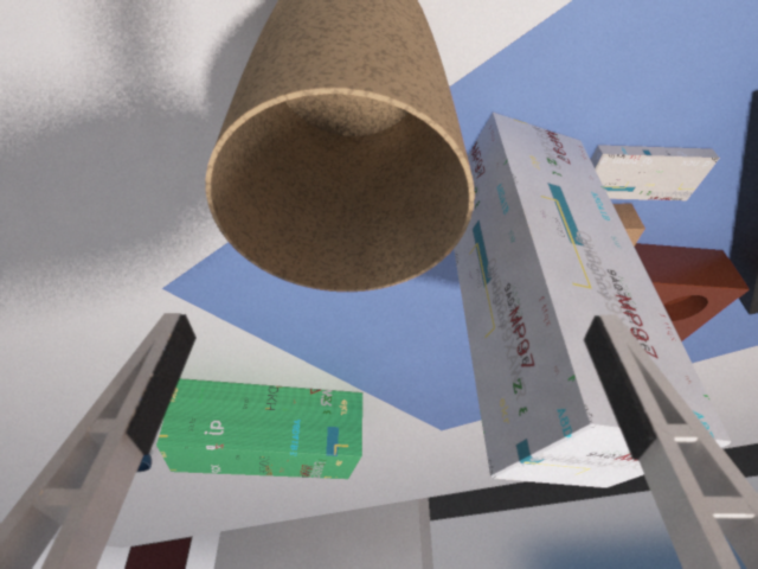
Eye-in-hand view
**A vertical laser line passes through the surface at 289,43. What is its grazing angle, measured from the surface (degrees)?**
1 degree

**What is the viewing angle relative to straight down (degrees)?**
52 degrees

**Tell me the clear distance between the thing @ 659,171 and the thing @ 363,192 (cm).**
10.7 cm

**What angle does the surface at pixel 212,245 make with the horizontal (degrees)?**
1 degree

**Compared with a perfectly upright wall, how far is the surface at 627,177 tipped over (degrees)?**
90 degrees

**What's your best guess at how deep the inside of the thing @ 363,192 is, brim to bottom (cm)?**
10.0 cm

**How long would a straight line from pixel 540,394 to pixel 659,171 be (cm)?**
17.7 cm

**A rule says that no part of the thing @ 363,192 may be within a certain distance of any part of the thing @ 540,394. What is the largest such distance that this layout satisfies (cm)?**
3.7 cm

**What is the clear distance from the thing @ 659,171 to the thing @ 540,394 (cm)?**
1.1 cm

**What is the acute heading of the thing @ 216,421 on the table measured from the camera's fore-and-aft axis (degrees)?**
77 degrees

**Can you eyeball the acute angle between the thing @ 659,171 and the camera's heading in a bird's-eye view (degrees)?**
87 degrees

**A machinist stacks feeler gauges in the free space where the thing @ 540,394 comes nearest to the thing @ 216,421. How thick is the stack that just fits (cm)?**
29.7 cm

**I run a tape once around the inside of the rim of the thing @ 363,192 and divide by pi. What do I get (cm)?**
8.2 cm

